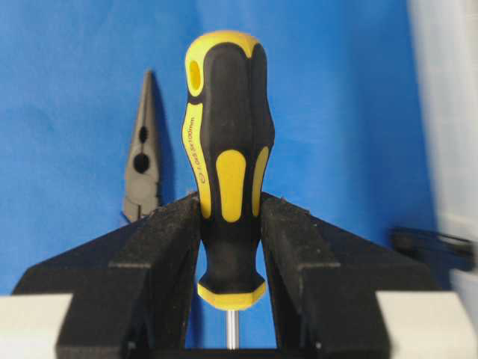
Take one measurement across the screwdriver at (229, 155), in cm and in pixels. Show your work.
Real span ~ 7.5 cm
Opposite edges: (217, 31), (245, 308)
Span in pixels = sqrt((245 - 217)**2 + (308 - 31)**2) = 278 px
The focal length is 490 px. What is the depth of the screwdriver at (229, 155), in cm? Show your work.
Depth = focal length * real span / span in pixels = 490 * 7.5 / 278 = 13.2 cm
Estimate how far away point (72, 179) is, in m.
0.250
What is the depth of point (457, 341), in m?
0.076
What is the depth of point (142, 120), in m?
0.238
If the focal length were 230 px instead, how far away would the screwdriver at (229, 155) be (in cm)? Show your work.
Depth = focal length * real span / span in pixels = 230 * 7.5 / 278 = 6.2 cm
